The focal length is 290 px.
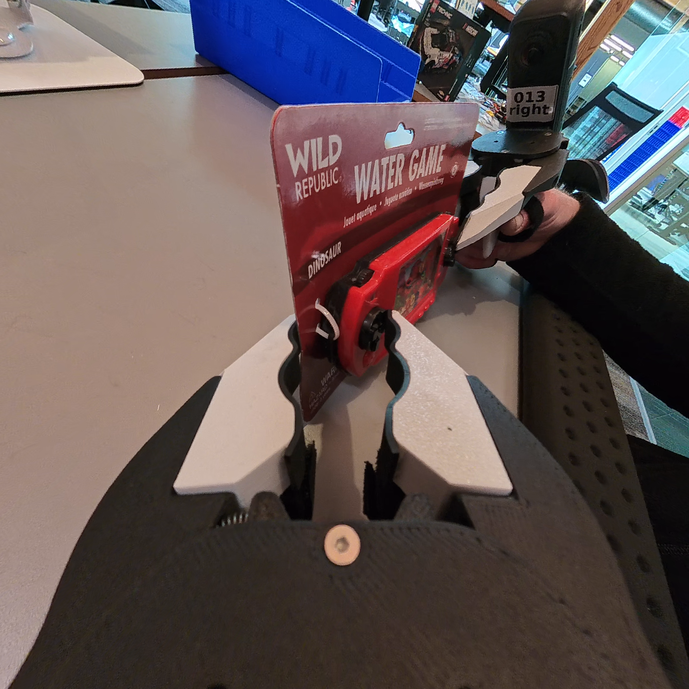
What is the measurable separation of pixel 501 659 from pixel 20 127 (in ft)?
1.265

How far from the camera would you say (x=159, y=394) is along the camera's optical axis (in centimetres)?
15.4

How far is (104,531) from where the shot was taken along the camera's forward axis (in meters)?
0.055

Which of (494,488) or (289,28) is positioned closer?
(494,488)

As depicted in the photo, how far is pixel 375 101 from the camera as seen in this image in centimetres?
36.8

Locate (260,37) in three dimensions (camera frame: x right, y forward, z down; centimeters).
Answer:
(-10.8, 37.1, -39.4)

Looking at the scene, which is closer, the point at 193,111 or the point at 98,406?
the point at 98,406

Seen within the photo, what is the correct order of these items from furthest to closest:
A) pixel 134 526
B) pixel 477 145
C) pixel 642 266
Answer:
pixel 642 266, pixel 477 145, pixel 134 526

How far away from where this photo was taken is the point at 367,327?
0.433 ft

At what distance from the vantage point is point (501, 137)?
0.886ft

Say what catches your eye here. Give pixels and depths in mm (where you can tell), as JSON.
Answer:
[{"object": "red handheld water game", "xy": [396, 294]}, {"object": "grey counter", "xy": [130, 241], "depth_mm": 200}, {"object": "dark red backing card", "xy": [369, 194], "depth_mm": 126}, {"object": "blue bin", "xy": [298, 47], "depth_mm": 362}, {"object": "light mat", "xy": [63, 63], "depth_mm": 280}]

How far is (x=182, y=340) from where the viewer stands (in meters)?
0.175

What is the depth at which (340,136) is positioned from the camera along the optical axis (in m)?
0.100

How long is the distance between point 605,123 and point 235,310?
2655 mm

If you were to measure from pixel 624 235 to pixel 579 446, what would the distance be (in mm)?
239

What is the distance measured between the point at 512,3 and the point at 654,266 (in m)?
5.101

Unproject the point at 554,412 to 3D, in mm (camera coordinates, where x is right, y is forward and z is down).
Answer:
(169, 232, 54)

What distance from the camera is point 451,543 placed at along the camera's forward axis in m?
0.049
